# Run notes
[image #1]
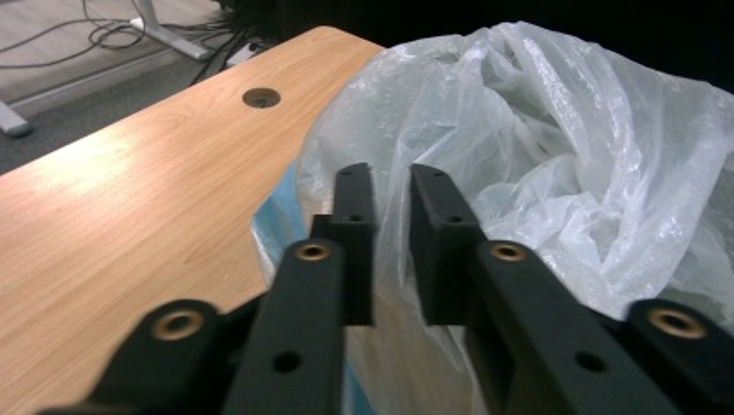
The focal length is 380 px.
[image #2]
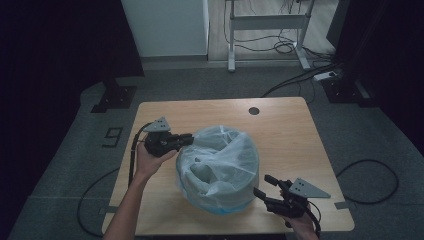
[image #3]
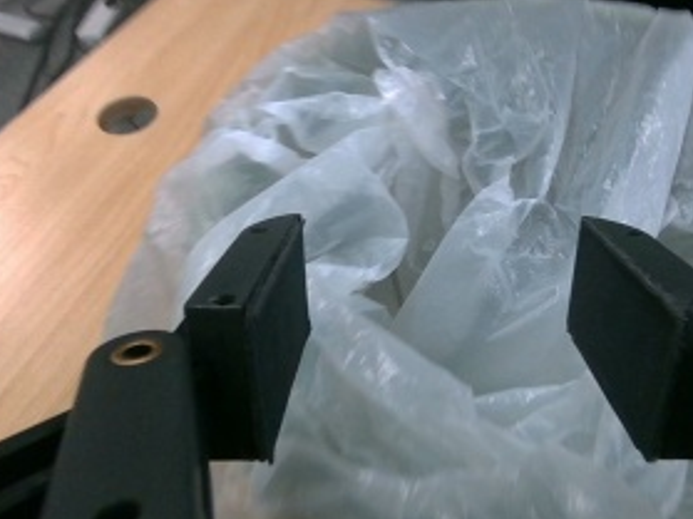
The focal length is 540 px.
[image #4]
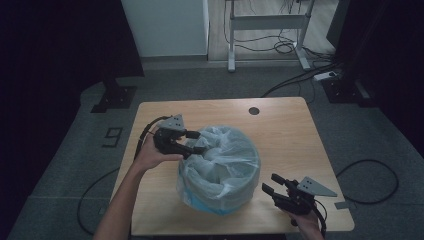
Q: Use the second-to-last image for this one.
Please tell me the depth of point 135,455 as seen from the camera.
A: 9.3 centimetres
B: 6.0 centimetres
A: B: 6.0 centimetres
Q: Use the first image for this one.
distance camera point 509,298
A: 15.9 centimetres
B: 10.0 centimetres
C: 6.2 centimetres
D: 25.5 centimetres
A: C: 6.2 centimetres
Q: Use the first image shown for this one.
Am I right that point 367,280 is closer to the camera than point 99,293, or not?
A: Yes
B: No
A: A: Yes
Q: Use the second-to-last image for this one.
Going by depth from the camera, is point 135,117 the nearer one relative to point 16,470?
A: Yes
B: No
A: B: No
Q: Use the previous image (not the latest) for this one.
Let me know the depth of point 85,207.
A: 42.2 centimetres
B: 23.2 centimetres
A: A: 42.2 centimetres
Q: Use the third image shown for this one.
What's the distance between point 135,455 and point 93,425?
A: 0.8 centimetres
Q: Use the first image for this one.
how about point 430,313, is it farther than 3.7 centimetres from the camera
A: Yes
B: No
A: A: Yes
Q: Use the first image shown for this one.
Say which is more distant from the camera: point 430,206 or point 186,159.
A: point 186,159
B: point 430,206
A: A: point 186,159
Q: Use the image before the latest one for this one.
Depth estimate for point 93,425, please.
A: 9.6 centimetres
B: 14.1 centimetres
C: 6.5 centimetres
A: C: 6.5 centimetres
